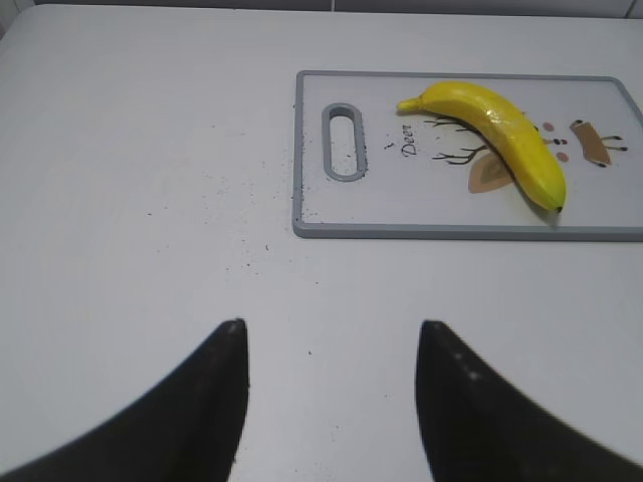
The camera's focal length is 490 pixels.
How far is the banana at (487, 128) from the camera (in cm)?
48.1
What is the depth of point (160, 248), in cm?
39.9
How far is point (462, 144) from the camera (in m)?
0.479
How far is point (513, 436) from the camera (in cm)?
7.3
